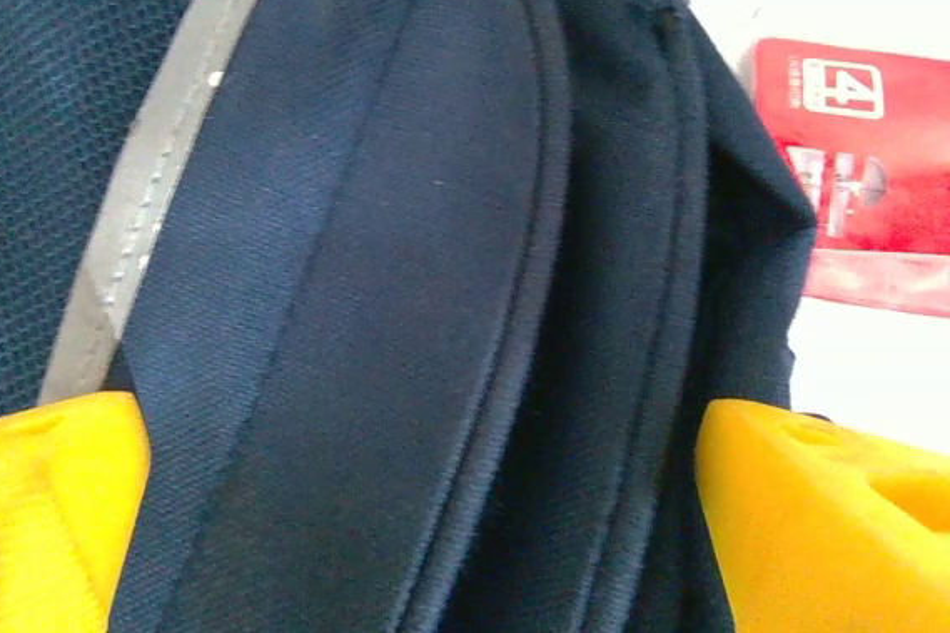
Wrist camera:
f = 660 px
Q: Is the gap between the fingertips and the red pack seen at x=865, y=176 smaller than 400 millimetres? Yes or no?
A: Yes.
